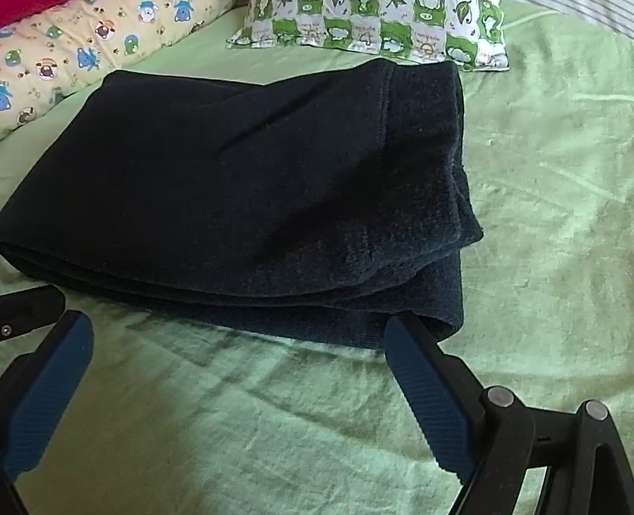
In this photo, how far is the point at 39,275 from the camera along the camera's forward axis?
18.8 centimetres

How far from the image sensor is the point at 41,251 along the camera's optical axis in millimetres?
159

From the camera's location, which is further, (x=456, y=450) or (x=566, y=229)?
(x=566, y=229)

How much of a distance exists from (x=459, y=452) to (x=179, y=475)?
0.329 feet

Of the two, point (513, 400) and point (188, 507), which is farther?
point (188, 507)

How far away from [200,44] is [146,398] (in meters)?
0.499

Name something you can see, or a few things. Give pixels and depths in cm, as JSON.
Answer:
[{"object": "pants", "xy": [255, 194], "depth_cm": 15.8}]

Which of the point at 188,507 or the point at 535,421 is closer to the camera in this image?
the point at 535,421

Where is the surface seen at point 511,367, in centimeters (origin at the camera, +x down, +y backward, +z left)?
(4.9, -14.9, -8.5)

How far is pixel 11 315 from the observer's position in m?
0.119

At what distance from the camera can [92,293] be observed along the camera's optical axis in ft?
0.597

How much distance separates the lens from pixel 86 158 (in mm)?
189

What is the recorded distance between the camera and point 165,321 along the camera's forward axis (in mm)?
174

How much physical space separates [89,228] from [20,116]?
35.1cm

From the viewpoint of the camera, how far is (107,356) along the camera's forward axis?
15.7 cm

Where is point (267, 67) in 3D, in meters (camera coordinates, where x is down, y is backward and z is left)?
(-0.207, -0.390, 0.049)

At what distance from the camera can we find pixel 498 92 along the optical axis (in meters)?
0.311

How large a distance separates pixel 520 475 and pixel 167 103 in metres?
0.225
